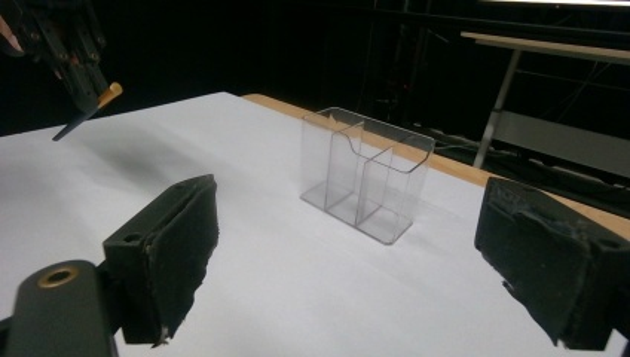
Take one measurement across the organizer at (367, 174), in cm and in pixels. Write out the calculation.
Physical span: about 11.5 cm
Edges: (341, 221), (374, 120)
Span in pixels = sqrt((374 - 341)^2 + (221 - 120)^2) = 106 px
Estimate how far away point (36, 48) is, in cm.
27.5
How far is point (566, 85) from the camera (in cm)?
159.1
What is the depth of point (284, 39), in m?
1.538
